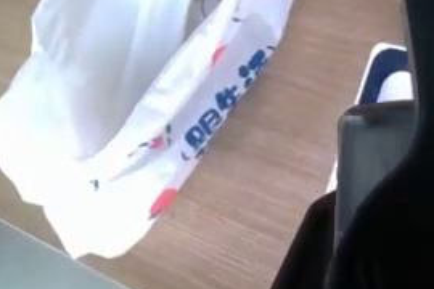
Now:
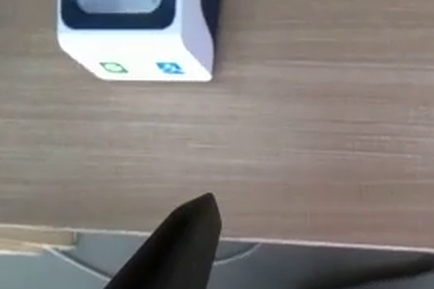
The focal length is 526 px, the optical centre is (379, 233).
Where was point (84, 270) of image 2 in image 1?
hidden
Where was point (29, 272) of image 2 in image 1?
hidden
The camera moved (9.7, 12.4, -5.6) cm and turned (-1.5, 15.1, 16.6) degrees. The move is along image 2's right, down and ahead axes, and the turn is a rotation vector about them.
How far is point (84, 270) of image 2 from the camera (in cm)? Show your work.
Same point in image 1: hidden, so can't triangulate
Estimated depth ≈ 113.6 cm
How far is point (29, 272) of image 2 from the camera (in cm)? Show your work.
Same point in image 1: hidden, so can't triangulate
Estimated depth ≈ 115.2 cm
